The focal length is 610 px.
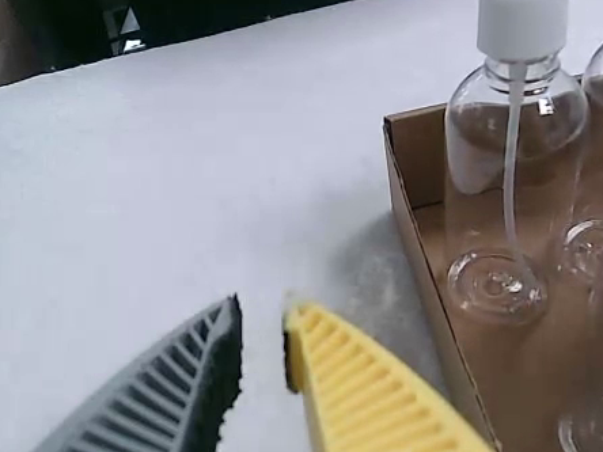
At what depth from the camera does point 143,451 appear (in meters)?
0.090

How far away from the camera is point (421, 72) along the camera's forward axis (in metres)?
0.458

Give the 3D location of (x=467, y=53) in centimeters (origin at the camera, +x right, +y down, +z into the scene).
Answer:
(12.7, -13.2, 46.7)

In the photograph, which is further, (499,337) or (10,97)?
(10,97)

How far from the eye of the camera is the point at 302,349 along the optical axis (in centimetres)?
12.2

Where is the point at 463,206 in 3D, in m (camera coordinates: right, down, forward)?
(0.069, -0.008, 0.263)

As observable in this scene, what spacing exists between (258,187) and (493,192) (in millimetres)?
184

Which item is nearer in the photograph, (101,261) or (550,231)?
(550,231)

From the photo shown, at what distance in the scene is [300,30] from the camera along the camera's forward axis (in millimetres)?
536

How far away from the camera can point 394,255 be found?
0.337 m

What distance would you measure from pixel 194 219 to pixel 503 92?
222mm

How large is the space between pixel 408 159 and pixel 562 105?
0.119 metres

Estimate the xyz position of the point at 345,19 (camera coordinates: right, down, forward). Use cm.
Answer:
(3.9, -18.2, 53.7)

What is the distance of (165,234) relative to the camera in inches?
14.96

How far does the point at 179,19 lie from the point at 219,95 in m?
0.361

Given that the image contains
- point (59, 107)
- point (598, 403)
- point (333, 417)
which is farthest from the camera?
point (59, 107)

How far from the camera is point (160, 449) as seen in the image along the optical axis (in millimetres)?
91

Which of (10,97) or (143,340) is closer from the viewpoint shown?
(143,340)

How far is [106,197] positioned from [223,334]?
1.051ft

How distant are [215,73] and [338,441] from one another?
17.69 inches

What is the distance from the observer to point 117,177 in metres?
0.429

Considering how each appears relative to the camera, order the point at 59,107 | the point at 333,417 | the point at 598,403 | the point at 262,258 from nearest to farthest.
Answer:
the point at 333,417
the point at 598,403
the point at 262,258
the point at 59,107

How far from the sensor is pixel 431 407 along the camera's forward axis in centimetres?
9.8
